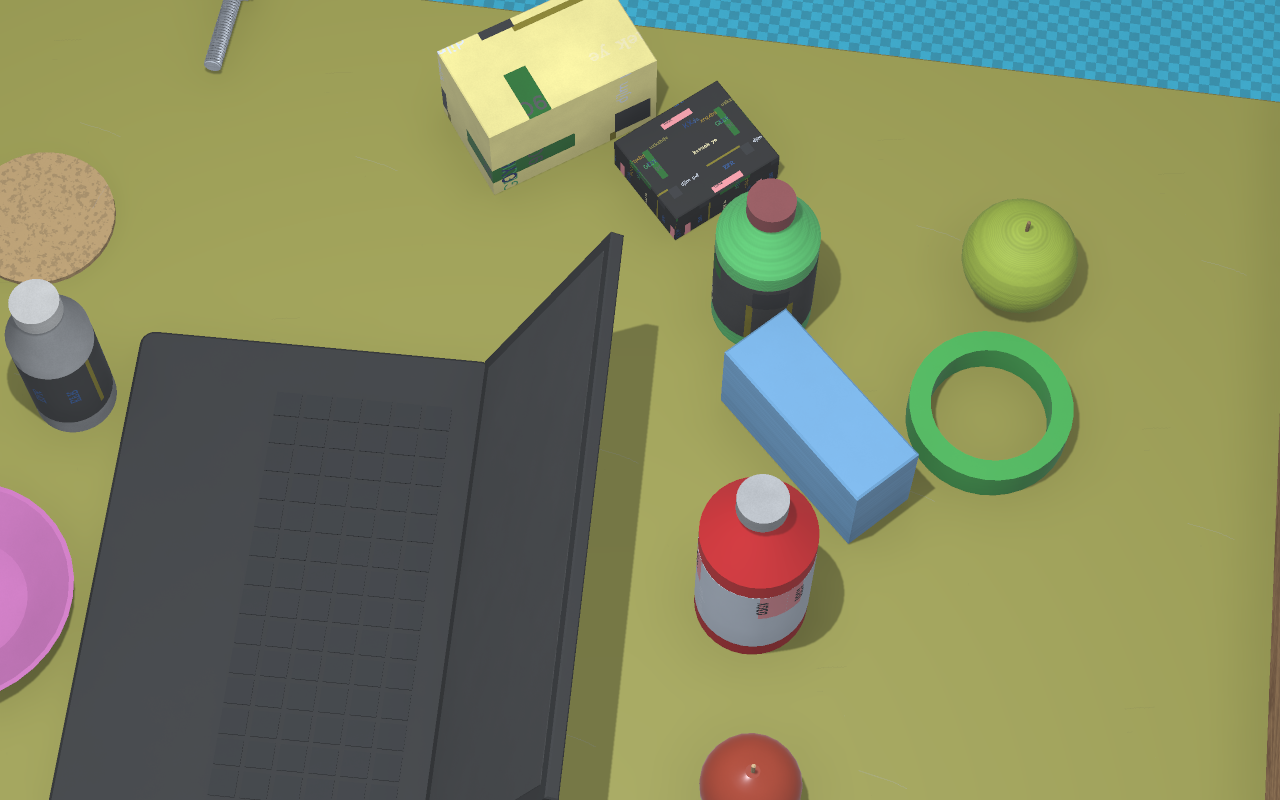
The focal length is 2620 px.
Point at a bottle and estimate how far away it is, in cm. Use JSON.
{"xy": [755, 564], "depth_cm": 148.1}
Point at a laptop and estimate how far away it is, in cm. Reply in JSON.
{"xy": [345, 567], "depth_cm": 160.1}
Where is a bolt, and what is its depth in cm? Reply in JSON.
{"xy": [221, 34], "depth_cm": 175.4}
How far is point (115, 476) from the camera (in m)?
1.63
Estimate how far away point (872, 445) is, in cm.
157.2
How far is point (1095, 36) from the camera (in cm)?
264.8
